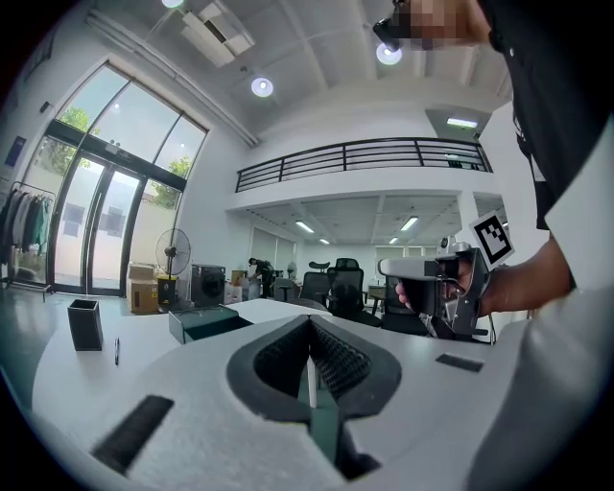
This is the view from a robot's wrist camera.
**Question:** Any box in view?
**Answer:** yes

